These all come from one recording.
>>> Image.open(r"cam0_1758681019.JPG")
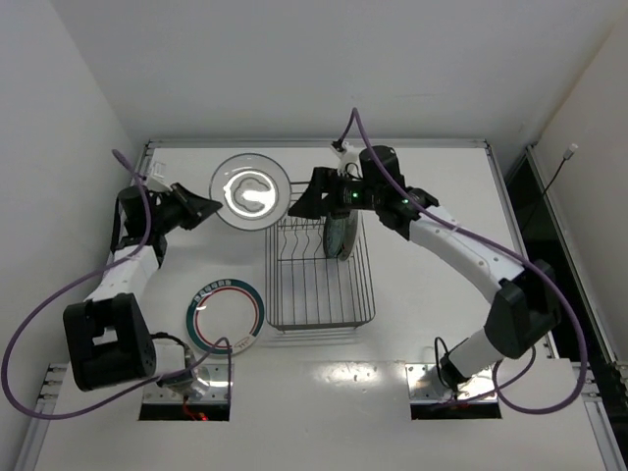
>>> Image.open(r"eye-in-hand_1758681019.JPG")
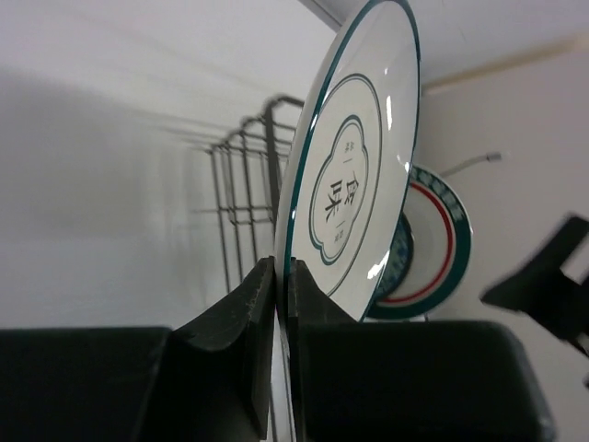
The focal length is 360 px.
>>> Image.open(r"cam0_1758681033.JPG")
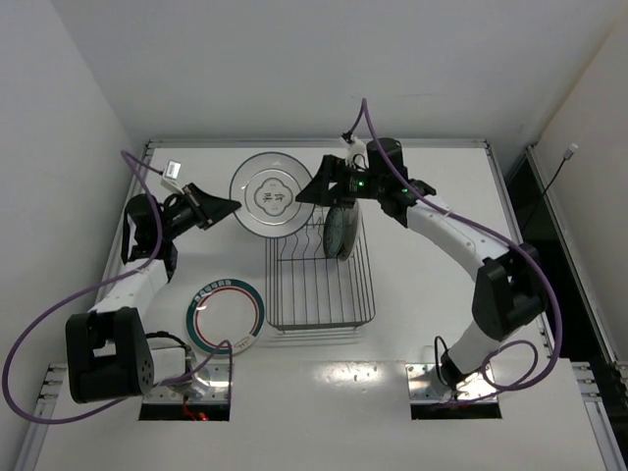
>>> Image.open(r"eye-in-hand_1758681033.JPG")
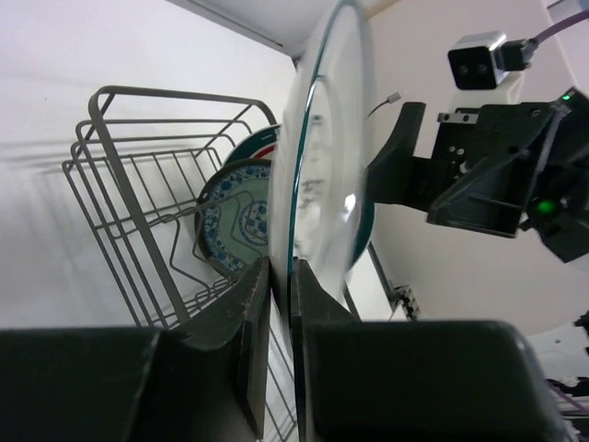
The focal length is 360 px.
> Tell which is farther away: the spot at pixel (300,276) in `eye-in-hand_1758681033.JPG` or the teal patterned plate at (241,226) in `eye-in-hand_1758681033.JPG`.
It's the teal patterned plate at (241,226) in `eye-in-hand_1758681033.JPG`.
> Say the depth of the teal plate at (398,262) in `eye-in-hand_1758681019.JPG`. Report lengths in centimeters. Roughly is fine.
Roughly 44 cm from the viewpoint.
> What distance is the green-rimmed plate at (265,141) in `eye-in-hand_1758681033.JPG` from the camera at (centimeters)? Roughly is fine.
Maybe 43 cm.
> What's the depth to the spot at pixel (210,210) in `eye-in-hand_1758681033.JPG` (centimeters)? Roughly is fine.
Roughly 43 cm from the viewpoint.
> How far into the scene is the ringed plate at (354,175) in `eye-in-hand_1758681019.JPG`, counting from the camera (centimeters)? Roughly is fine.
Somewhere near 20 cm.
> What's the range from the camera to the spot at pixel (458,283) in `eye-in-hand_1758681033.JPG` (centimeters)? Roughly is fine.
100 cm, roughly.
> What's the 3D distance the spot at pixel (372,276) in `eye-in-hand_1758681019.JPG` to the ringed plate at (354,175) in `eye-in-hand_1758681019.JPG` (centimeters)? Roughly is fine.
About 9 cm, straight-line.
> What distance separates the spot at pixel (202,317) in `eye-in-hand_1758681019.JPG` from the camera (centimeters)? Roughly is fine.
I'd say 9 cm.
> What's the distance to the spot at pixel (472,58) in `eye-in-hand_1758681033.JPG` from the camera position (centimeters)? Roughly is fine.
That's 32 cm.
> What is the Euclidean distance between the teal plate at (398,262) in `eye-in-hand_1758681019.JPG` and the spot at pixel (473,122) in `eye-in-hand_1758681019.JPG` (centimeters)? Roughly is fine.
Approximately 78 cm.
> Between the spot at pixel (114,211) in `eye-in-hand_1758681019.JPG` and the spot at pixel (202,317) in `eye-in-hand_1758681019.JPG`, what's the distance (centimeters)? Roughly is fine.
Looks like 22 cm.
